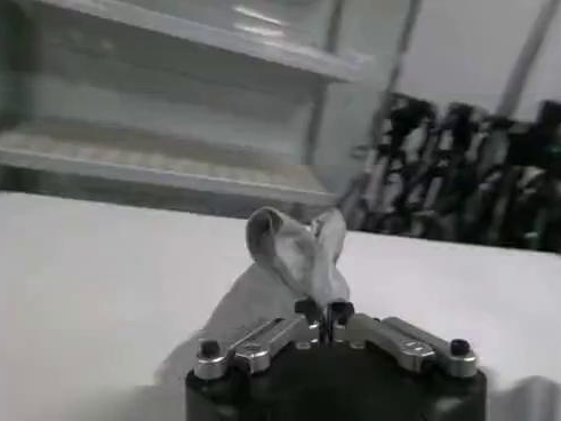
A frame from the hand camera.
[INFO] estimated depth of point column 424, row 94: 67.0 in
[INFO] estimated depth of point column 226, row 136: 53.5 in
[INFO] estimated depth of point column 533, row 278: 28.5 in
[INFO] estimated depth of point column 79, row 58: 46.2 in
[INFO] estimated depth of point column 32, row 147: 37.8 in
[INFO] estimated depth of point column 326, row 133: 55.2 in
